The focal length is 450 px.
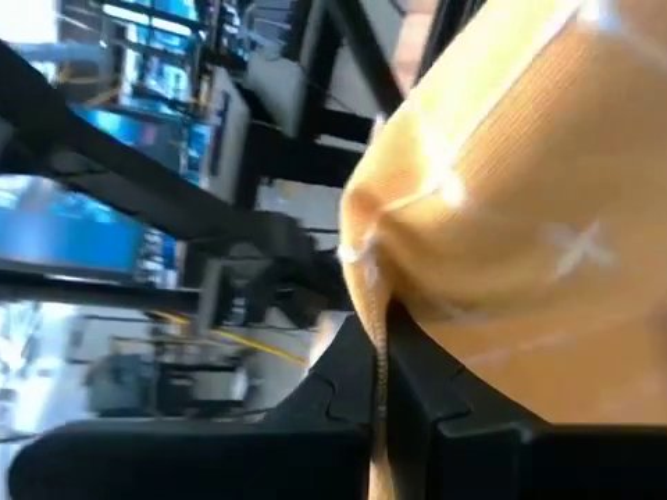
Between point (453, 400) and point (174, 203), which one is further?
point (174, 203)

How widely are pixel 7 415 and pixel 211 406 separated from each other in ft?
5.16

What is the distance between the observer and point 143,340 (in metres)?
3.90

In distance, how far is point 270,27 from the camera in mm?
821

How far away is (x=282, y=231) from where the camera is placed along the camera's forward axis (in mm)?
408

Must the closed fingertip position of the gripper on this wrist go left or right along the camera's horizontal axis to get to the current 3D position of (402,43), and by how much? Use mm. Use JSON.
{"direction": "right", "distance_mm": 68}

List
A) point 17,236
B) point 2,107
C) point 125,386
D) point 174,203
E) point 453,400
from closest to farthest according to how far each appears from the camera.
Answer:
point 453,400
point 2,107
point 174,203
point 17,236
point 125,386

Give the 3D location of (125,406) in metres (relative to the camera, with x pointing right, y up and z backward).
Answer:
(-1.677, -1.263, -3.603)

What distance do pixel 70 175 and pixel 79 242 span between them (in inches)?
20.12

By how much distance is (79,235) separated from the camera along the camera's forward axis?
76.7 centimetres

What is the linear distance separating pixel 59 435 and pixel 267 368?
3.80 metres

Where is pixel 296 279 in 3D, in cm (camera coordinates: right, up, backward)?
(-3.3, -2.7, -40.0)

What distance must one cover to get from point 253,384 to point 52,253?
3.46m

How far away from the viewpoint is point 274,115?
2.854 feet

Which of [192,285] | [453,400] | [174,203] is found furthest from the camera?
[192,285]

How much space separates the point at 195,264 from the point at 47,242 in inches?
9.60

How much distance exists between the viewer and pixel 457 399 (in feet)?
0.21

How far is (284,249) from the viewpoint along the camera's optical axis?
1.294ft

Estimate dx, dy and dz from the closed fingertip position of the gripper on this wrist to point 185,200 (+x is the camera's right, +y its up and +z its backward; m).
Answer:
(-0.127, 0.059, -0.244)

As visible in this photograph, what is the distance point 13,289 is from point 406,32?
31.38 inches

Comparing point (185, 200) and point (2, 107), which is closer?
point (2, 107)

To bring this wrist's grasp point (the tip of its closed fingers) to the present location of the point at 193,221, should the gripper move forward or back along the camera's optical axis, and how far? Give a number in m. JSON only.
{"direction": "forward", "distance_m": 0.248}

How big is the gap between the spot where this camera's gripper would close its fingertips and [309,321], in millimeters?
321

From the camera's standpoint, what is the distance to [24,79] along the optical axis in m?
0.29

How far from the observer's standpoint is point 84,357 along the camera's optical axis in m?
3.87

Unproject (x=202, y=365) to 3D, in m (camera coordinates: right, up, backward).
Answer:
(-1.145, -1.013, -3.911)

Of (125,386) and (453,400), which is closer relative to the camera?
(453,400)
